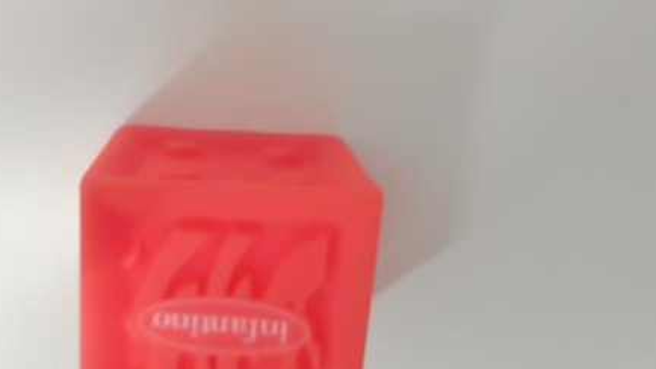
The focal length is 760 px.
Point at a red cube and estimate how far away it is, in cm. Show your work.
Location: (232, 242)
Edges: (81, 280), (371, 296)
Size in pixels = √((371 − 81)² + (296 − 280)²) = 290 px
Physical size ≈ 5.3 cm
Depth = focal length × physical size ÷ size in pixels = 760 × 5.3 ÷ 290 = 13.9 cm
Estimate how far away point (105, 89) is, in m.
0.177
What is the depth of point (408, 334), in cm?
19.6
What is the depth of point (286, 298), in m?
0.141
